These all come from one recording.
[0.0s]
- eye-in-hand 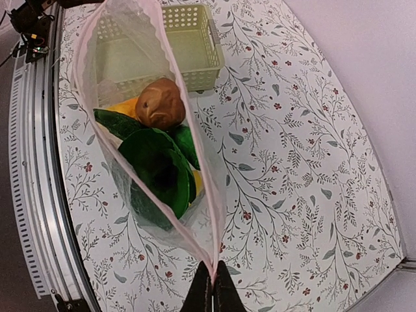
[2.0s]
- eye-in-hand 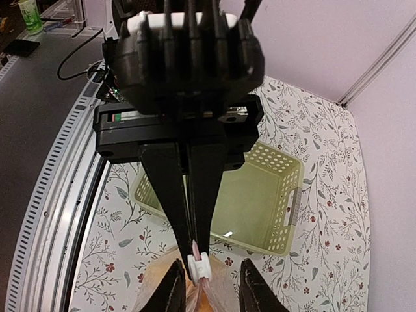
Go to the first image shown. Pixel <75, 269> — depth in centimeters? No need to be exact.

33 centimetres, roughly.

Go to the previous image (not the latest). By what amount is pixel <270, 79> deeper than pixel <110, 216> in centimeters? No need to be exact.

12 centimetres behind.

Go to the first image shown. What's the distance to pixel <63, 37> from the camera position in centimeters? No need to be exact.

It's 47 centimetres away.

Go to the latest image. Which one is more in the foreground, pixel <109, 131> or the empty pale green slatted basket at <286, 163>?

That's pixel <109, 131>.

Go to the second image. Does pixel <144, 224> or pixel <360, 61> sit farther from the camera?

Pixel <360, 61>, it's more distant.

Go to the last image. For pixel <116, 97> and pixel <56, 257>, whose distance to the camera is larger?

Pixel <116, 97>, it's more distant.

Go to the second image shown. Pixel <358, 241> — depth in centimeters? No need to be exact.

Around 48 centimetres.

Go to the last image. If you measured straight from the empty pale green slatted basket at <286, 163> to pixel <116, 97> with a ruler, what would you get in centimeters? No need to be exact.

The distance is about 43 centimetres.

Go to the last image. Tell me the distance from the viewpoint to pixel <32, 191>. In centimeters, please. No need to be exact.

About 36 centimetres from the camera.

